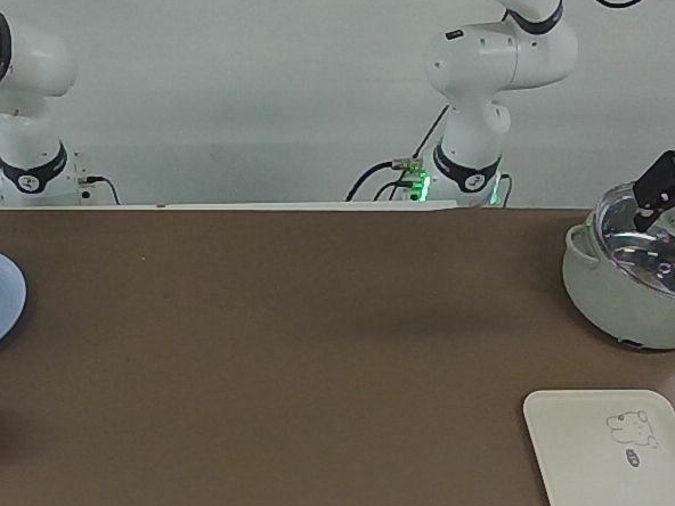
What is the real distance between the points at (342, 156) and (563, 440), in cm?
118.2
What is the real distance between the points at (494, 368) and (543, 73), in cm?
49.5
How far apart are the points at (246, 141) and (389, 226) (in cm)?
79.0
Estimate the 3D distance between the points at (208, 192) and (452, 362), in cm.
115.9
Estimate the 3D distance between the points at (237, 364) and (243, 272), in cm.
18.4
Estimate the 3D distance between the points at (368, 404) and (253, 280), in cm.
28.8
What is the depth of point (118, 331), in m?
1.088
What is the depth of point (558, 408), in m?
1.010
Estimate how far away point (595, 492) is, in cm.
93.9
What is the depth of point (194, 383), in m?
1.034
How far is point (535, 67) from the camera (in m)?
1.125
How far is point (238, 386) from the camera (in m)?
1.033
